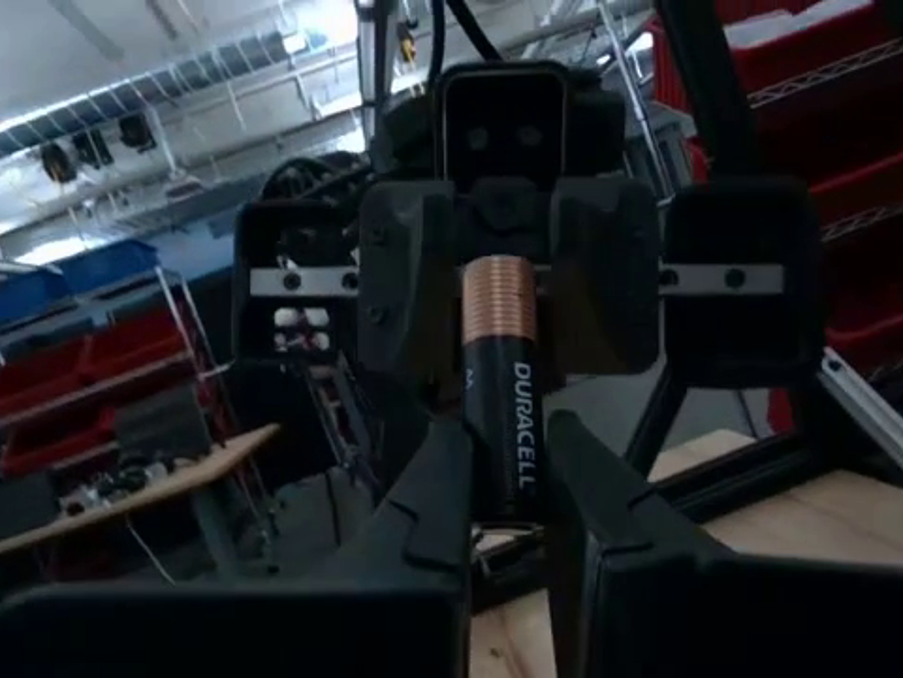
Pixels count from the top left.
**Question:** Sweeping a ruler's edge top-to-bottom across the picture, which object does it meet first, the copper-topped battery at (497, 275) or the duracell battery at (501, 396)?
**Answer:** The copper-topped battery

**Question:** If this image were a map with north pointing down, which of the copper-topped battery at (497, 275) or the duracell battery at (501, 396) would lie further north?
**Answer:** The duracell battery

